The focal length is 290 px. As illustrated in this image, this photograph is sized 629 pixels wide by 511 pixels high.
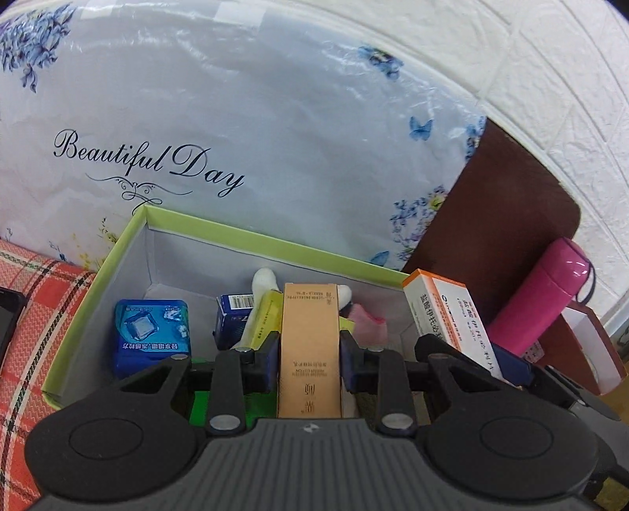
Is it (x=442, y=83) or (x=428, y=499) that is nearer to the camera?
(x=428, y=499)

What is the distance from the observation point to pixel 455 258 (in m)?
0.256

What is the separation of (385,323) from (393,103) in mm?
190

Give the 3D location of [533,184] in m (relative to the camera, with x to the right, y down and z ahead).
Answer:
(0.205, -0.074, 0.203)

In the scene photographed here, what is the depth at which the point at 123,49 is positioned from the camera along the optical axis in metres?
0.121

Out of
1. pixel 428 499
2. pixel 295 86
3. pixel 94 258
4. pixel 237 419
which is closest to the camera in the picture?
pixel 428 499

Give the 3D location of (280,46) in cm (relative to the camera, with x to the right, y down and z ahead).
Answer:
(-1.8, -13.1, 13.8)

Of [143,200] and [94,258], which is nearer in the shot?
[143,200]

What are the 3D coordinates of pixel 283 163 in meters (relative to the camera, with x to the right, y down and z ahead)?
(-0.018, -0.070, 0.190)

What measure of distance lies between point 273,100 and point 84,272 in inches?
9.72

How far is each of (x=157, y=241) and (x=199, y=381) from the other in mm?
163

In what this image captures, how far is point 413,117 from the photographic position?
0.557ft

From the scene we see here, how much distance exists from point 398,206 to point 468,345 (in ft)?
0.379

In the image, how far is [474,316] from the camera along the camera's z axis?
18.9 centimetres

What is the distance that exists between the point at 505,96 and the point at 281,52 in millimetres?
182

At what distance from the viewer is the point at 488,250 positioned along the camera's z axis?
0.252m

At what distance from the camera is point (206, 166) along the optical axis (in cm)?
18.7

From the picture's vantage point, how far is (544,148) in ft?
0.651

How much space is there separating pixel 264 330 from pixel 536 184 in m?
0.266

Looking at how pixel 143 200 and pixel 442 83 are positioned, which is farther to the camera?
pixel 143 200

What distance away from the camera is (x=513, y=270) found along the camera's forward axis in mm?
273

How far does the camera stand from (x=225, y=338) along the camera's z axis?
0.216 m

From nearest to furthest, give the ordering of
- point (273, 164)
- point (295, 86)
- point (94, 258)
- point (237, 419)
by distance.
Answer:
point (237, 419)
point (295, 86)
point (273, 164)
point (94, 258)
